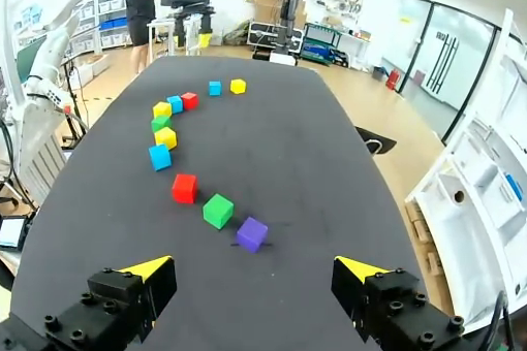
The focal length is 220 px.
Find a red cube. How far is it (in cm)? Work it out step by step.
Position in the image: (185, 188)
Opposite edges: (183, 202), (186, 174)
Apparent span = sqrt((186 - 183)^2 + (202 - 174)^2) = 28 px
True span: about 4.1 cm
Distance = focal length * true span / apparent span = 220 * 4.1 / 28 = 32.2 cm
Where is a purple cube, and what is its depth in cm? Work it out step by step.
Position in the image: (251, 234)
Opposite edges: (244, 246), (260, 222)
Apparent span = sqrt((260 - 244)^2 + (246 - 222)^2) = 29 px
True span: about 3.7 cm
Distance = focal length * true span / apparent span = 220 * 3.7 / 29 = 28.1 cm
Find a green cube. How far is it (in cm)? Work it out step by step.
Position in the image: (219, 209)
Opposite edges: (210, 222), (226, 199)
Apparent span = sqrt((226 - 210)^2 + (222 - 199)^2) = 28 px
True span: about 3.8 cm
Distance = focal length * true span / apparent span = 220 * 3.8 / 28 = 29.9 cm
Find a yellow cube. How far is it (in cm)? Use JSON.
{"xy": [164, 136], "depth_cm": 36.2}
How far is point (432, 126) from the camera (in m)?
2.75
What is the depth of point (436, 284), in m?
1.00
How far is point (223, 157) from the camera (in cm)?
38.8
